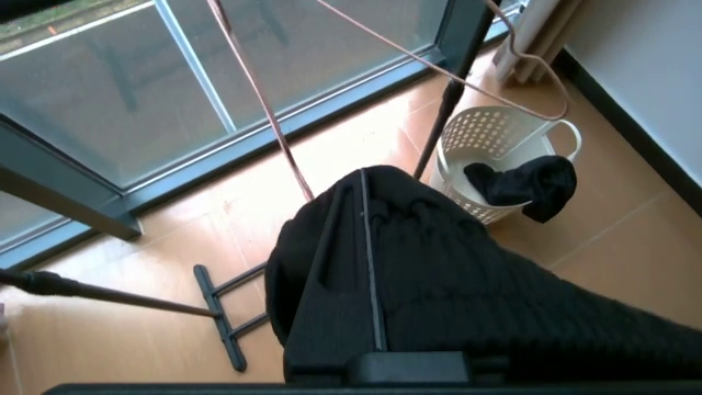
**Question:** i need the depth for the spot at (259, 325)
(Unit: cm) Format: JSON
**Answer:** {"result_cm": 123.7}

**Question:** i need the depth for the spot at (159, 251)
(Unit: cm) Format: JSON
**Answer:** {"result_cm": 129.4}

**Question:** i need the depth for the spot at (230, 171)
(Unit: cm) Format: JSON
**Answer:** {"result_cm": 139.5}

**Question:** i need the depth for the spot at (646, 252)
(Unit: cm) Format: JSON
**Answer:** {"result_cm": 135.5}

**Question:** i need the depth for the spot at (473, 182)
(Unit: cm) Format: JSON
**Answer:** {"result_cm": 141.3}

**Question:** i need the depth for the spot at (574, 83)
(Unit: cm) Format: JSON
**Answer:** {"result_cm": 160.9}

